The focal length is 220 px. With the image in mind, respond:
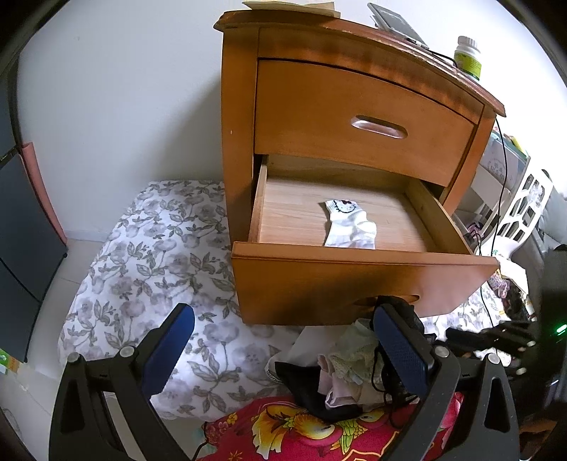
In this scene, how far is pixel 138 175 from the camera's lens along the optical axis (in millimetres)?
719

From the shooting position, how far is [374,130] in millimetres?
276

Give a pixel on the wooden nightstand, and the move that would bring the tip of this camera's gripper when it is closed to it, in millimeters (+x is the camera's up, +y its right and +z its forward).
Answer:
(241, 117), offset (210, -57, 131)

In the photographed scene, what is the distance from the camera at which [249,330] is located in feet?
1.293

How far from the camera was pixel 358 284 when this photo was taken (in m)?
0.214

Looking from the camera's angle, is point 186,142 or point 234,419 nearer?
point 234,419

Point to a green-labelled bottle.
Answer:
(468, 59)

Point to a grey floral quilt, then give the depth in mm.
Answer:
(160,266), 470 mm

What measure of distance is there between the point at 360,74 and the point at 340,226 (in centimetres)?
24.2

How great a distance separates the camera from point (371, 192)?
0.457 metres

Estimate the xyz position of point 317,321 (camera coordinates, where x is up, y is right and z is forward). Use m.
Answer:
(-0.105, 0.047, 0.279)

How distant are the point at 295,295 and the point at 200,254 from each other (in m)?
0.355

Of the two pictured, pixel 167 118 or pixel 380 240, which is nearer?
pixel 380 240

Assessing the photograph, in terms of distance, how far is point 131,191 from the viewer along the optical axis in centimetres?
77.2

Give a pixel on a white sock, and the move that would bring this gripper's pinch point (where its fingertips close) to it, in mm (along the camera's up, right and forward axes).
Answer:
(349,225), offset (65, 113, 223)

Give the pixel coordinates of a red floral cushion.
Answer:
(284, 433)

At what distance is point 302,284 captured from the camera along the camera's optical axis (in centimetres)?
21.2

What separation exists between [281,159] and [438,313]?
0.428 m

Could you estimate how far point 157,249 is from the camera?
1.655ft

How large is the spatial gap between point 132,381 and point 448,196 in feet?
1.647

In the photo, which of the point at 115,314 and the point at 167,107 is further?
the point at 167,107

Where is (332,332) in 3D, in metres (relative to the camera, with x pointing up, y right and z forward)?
(-0.173, 0.097, 0.391)
